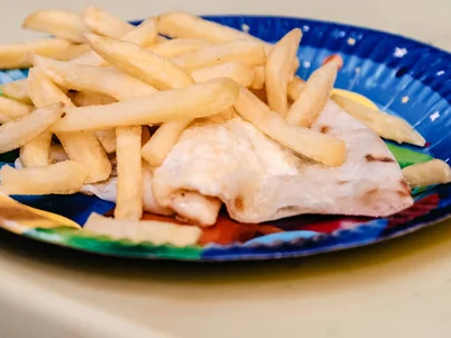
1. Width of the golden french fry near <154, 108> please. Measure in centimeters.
approx. 1.0 centimeters
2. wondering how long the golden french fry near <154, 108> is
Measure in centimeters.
approx. 6.6 centimeters
